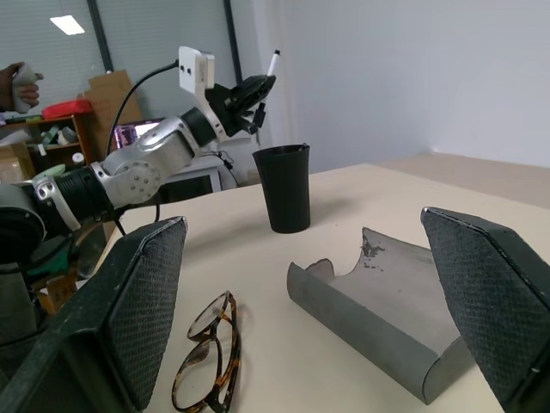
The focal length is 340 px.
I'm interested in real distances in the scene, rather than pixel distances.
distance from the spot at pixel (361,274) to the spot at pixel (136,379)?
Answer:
approx. 30.2 cm
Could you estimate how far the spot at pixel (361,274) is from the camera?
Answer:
approx. 34.0 cm
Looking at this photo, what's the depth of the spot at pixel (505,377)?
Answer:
approx. 6.7 cm
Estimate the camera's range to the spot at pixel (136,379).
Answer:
approx. 6.5 cm
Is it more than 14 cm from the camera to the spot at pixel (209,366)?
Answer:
yes
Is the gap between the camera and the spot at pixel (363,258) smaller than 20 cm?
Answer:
no
